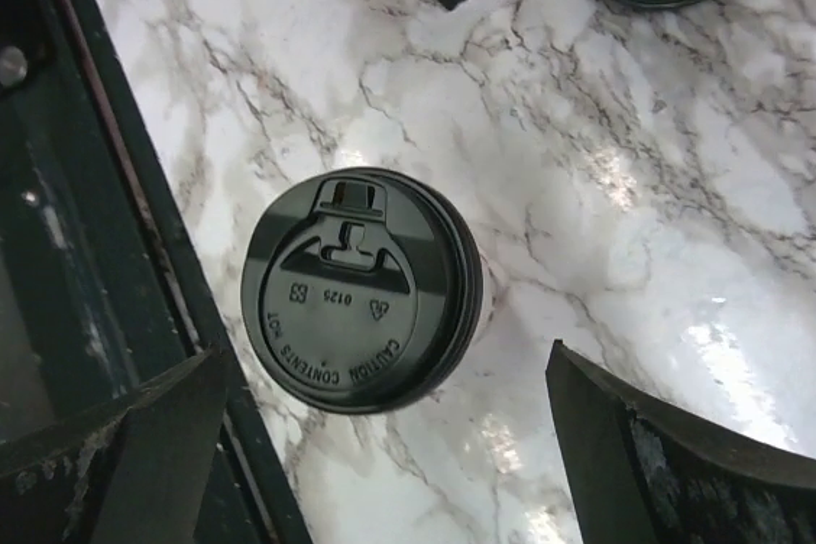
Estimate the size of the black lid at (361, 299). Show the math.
Physical span ≈ 8.2 cm
Opposite edges: (361, 168), (361, 411)
Span in the image = 411 − 168 = 243 px
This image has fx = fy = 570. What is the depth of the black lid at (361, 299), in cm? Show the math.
Depth = focal length × physical span / span in the image = 570 × 8.2 / 243 = 19.2 cm
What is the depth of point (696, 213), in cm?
26.6
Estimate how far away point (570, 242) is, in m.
0.29
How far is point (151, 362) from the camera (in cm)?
37.9
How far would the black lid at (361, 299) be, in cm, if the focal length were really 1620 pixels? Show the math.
Depth = focal length × physical span / span in the image = 1620 × 8.2 / 243 = 54.7 cm
